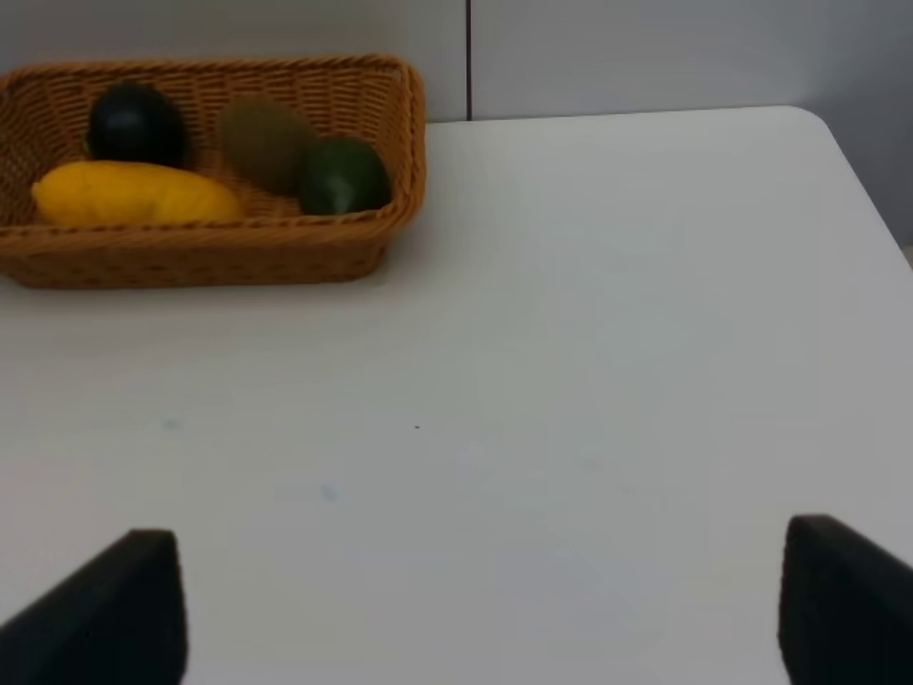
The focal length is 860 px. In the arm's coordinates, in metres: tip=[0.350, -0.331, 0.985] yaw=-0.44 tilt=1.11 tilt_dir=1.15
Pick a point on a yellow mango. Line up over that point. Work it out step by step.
Yellow mango: pixel (80, 193)
Spot straight below the gripper: below the image
Error right in the image ≈ -0.221 m
Error up in the image ≈ 0.330 m
Image right, in the arm's axes = (cos(yaw), sin(yaw)) = (cos(-0.44), sin(-0.44)) = (0.905, -0.426)
Image up, in the arm's axes = (-sin(yaw), cos(yaw)) = (0.426, 0.905)
Move = error right × image right + error up × image up = -0.221 × (0.905, -0.426) + 0.330 × (0.426, 0.905) = (-0.059, 0.393) m
New position = tip + move = (0.350, -0.331) + (-0.059, 0.393) = (0.291, 0.062) m
Length of the move = √((-0.059)² + 0.393²) = 0.397 m
Lined up before moving (within 0.02 m)? 0.397 ≥ 0.02, so no
